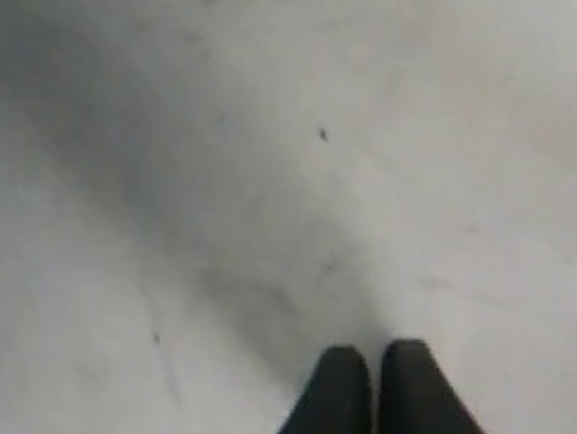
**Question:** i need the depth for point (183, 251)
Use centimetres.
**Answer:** 14.9 centimetres

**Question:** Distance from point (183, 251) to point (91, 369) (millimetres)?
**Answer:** 27 millimetres

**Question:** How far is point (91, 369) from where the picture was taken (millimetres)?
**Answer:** 157 millimetres

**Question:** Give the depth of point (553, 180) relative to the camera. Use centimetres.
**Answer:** 12.0 centimetres

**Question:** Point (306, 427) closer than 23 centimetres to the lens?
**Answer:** yep

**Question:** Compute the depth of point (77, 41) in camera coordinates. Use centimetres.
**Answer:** 16.1 centimetres

